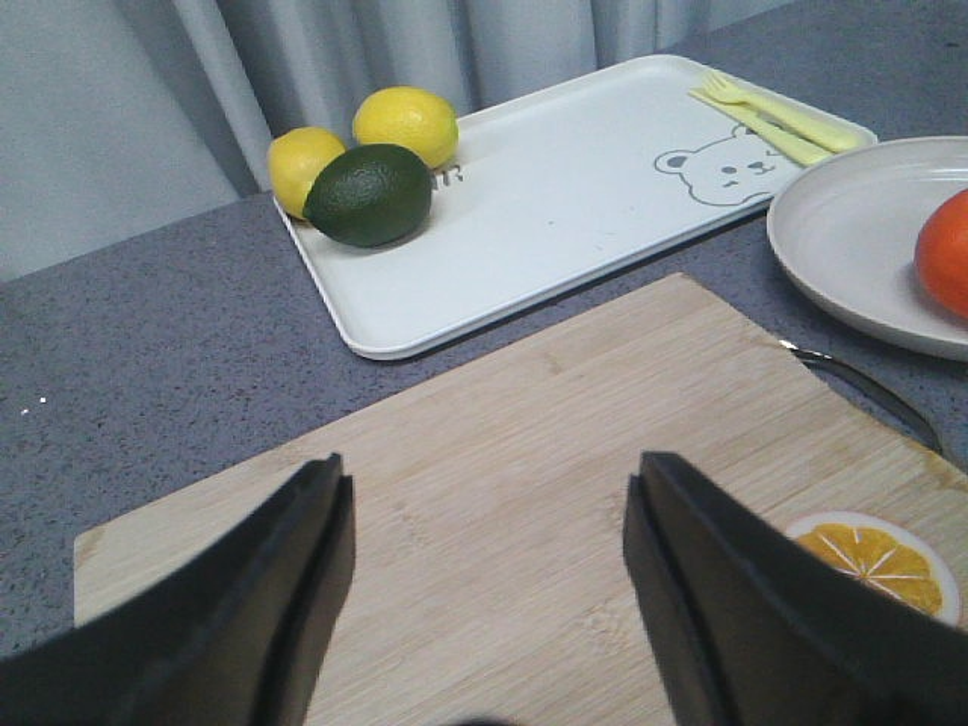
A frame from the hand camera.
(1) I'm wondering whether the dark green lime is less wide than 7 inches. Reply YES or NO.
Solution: YES
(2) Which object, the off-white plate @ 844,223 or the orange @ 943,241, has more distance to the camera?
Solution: off-white plate
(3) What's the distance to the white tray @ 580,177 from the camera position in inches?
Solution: 21.2
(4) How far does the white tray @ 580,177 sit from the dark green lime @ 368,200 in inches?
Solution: 6.4
